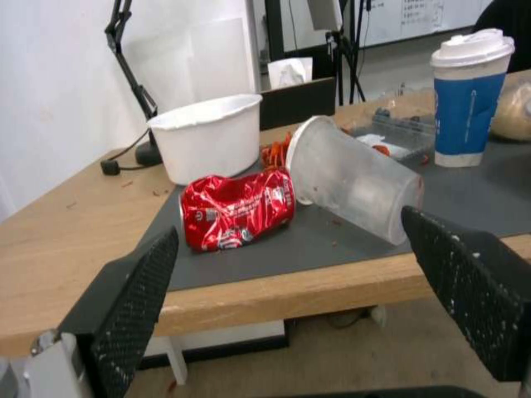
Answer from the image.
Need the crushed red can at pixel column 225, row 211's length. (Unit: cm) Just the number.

13.1

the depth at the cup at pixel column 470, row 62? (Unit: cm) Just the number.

32.1

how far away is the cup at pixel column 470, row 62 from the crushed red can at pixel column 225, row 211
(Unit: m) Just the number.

0.324

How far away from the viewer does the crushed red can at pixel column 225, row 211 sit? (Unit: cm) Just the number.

31.5

